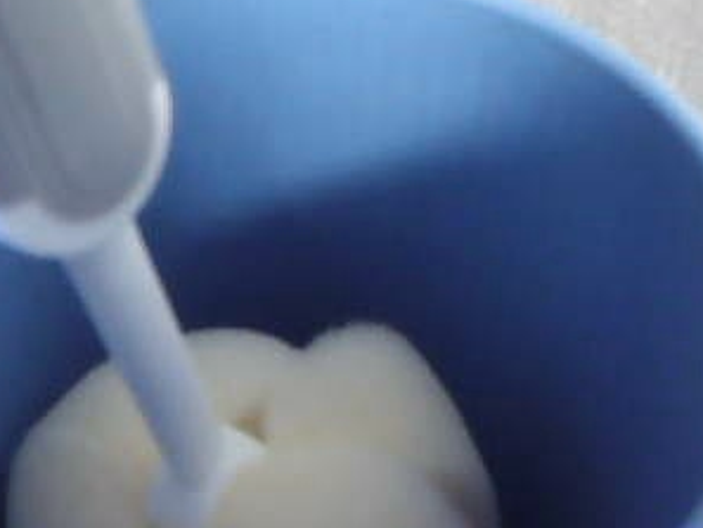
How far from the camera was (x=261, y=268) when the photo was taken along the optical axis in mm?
127

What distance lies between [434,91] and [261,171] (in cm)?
2.2

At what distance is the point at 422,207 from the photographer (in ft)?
0.39

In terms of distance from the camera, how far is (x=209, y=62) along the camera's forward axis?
0.350 ft

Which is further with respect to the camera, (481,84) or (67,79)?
(481,84)

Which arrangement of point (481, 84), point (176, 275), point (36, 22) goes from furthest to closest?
point (176, 275) > point (481, 84) > point (36, 22)

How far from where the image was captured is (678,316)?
91mm

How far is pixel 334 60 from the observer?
0.356 ft

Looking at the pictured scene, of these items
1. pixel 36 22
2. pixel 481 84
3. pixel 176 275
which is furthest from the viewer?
pixel 176 275

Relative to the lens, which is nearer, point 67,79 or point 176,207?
point 67,79

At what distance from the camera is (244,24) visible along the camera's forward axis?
0.10 m

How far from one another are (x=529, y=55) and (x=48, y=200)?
0.05 m

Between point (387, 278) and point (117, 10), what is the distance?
6.5cm

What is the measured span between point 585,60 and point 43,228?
5.1 cm

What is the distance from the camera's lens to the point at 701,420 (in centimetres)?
8.5

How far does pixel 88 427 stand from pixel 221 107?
35 mm

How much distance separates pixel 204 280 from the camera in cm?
12.7

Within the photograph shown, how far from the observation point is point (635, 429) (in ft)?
0.32

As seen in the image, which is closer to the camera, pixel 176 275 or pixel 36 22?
pixel 36 22

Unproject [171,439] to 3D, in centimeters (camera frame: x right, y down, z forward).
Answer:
(-1.6, 1.5, 9.6)

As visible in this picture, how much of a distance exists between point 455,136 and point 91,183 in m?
0.05

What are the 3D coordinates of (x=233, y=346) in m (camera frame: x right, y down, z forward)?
(-0.012, 0.009, 0.113)

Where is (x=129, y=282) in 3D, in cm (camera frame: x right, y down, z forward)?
(-1.8, 0.2, 8.4)
